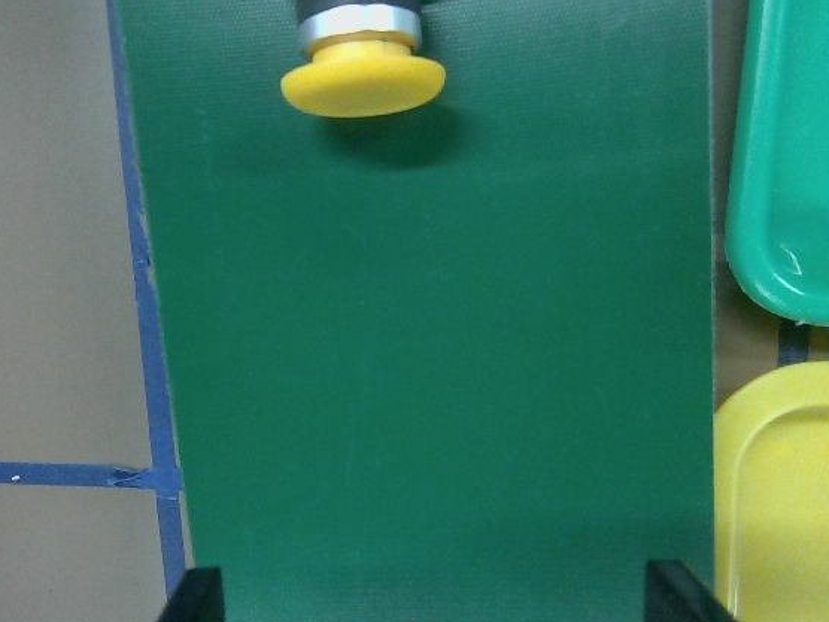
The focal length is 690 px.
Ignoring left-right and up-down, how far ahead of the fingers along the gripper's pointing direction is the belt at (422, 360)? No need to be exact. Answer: Still 3 cm.
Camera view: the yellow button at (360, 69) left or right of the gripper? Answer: I'm going with left.
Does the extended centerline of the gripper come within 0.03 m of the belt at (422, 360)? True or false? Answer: False.
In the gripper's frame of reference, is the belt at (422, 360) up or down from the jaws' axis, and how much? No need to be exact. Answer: Shift 5 cm up.
